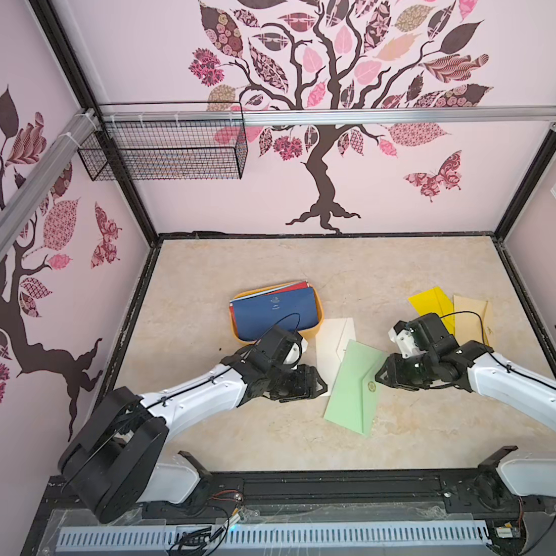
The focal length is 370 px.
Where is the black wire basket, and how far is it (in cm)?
(108, 154), 100.0 cm
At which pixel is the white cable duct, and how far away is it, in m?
(206, 540), 0.688 m
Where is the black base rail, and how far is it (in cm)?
(449, 497), 74.4 cm
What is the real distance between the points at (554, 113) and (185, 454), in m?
1.18
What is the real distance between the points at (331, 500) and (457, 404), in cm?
36.5
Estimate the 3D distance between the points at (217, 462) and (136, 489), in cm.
38.3
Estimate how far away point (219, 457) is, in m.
0.81
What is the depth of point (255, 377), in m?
0.63
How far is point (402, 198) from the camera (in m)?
1.18
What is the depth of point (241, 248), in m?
1.21
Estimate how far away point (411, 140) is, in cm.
103.0
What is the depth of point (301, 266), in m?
1.16
